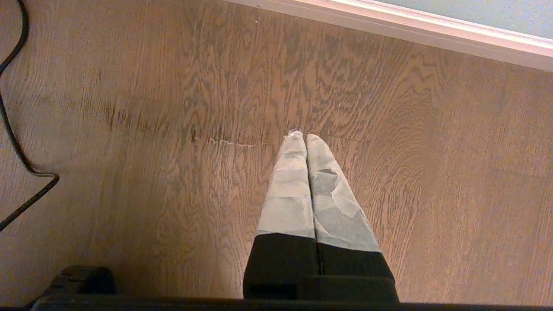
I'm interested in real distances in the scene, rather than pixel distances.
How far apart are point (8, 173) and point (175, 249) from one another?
0.37 m

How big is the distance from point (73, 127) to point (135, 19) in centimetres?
25.3

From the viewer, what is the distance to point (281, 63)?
0.57 meters

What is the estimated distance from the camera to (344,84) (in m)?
0.58

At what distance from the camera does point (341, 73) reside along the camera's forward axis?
57.5 centimetres

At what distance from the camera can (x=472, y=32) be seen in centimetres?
50.5

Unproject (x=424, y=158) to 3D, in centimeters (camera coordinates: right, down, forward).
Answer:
(31.1, 0.5, 59.5)

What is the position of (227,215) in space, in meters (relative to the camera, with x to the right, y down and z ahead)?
(-0.110, 0.124, 0.581)

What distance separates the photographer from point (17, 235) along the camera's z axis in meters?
0.57

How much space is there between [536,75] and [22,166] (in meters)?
1.10

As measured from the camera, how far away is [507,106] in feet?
1.96

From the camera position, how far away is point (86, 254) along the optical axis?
0.57 meters

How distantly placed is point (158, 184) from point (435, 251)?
614 mm

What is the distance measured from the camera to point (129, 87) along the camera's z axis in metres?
0.56

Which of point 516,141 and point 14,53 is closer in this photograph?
point 14,53

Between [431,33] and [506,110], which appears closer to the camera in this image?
[431,33]

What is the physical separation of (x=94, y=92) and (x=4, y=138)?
0.668ft

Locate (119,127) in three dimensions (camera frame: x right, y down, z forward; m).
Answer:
(-0.327, -0.058, 0.564)

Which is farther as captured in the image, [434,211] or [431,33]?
[434,211]

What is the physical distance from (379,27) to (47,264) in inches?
33.04

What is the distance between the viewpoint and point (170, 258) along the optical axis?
1.908ft
